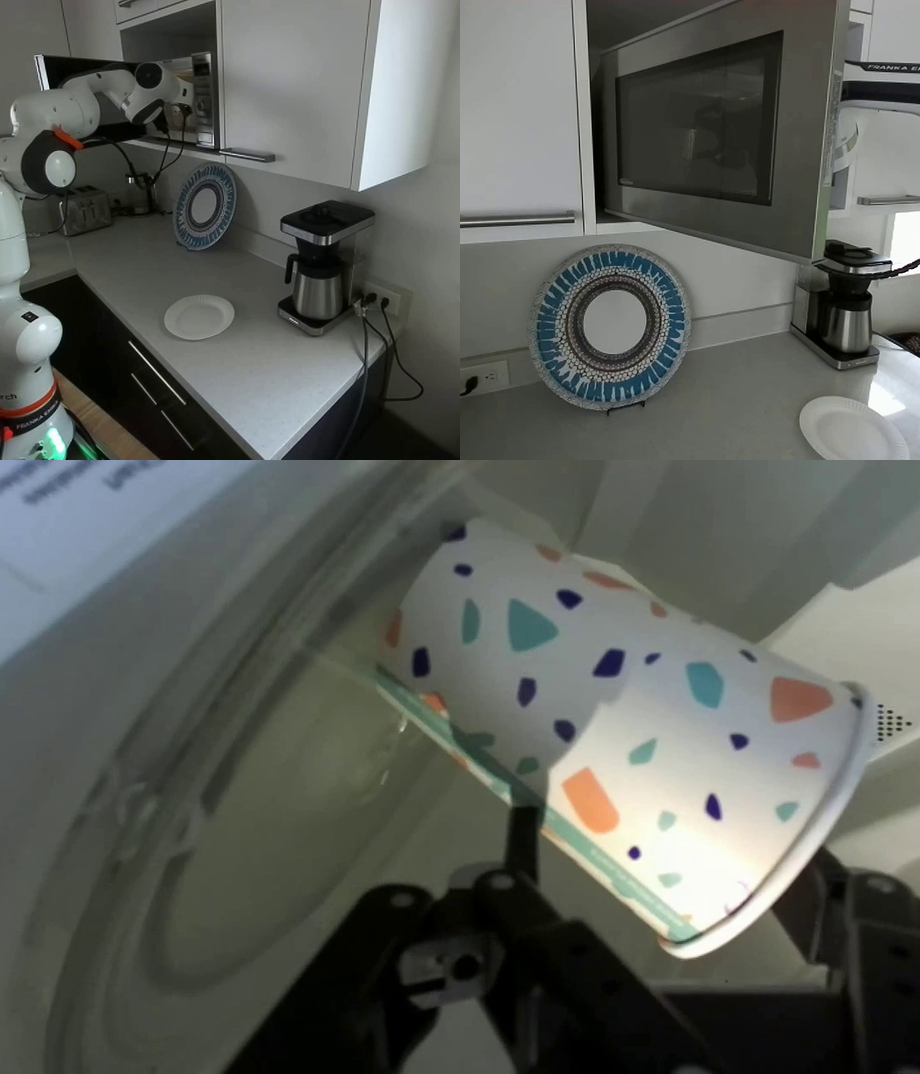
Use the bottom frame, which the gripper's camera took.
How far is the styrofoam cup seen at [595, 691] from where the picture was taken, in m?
Roughly 0.143 m
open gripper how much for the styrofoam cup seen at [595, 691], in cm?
Roughly 6.7 cm
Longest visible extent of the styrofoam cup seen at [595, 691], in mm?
Roughly 116 mm
